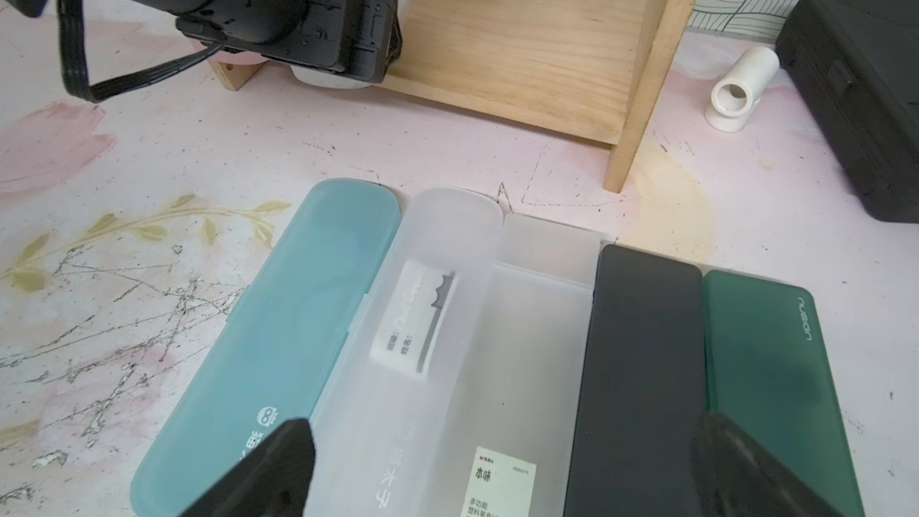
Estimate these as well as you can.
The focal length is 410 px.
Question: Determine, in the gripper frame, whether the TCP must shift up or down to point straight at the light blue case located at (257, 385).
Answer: down

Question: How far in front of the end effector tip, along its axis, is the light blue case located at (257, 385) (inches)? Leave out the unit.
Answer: 4.3

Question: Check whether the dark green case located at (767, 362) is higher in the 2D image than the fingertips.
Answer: yes

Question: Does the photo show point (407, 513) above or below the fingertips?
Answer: below

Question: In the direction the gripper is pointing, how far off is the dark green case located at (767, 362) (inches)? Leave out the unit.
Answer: 4.6

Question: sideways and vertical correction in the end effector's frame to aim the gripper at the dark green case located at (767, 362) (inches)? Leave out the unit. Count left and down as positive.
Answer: [-6.3, 3.9]

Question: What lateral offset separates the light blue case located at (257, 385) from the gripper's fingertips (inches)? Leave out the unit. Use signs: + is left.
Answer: 5.7

